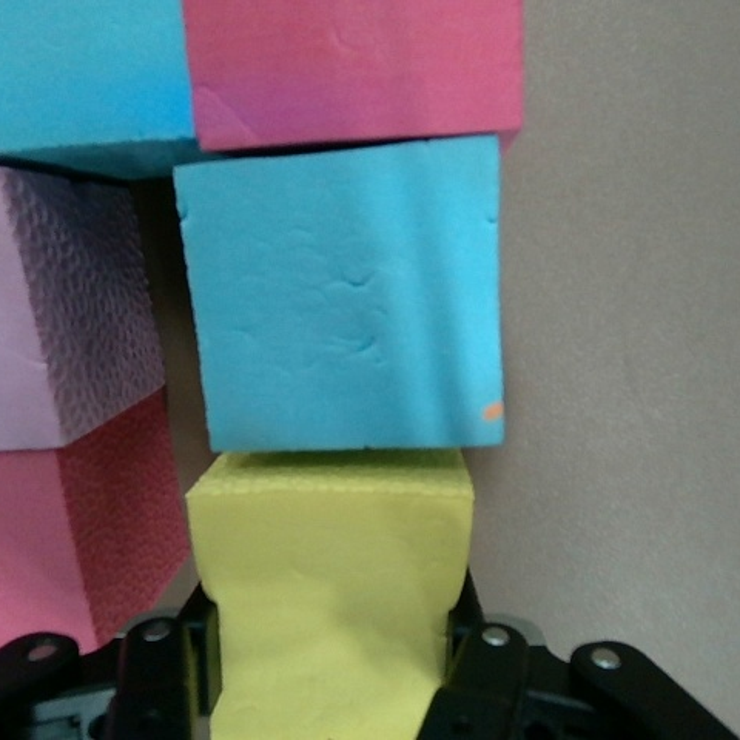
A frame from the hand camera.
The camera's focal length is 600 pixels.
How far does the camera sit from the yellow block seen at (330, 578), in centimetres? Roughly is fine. approx. 13 cm
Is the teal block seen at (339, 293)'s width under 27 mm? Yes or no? no
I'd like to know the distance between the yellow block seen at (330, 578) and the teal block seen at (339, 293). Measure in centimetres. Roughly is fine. approx. 6 cm
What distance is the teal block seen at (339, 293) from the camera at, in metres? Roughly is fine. approx. 0.12 m
